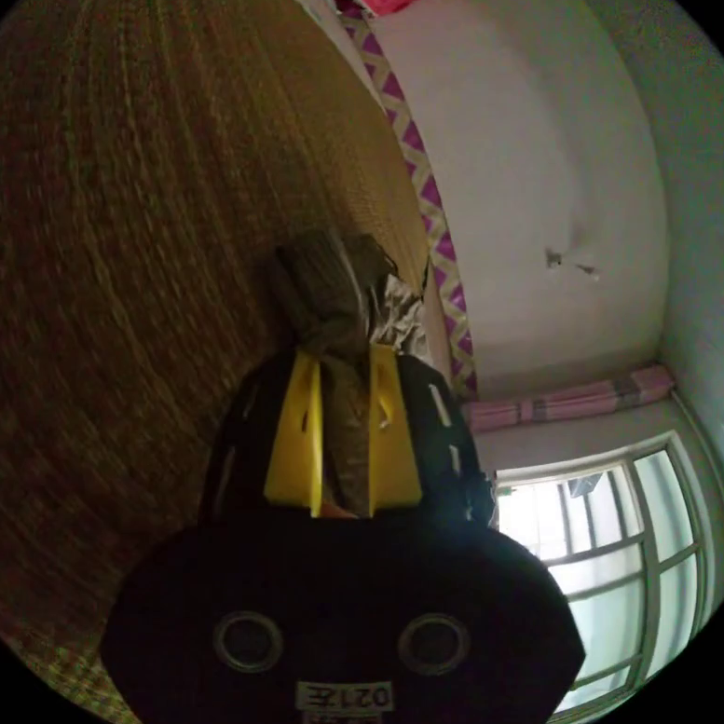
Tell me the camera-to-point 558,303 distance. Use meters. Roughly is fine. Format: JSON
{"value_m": 1.7}
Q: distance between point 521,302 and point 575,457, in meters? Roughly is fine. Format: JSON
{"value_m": 1.3}
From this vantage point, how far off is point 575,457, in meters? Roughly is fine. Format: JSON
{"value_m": 1.6}
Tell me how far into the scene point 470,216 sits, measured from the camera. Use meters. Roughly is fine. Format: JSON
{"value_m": 1.5}
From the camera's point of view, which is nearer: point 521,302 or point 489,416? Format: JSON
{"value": "point 521,302"}
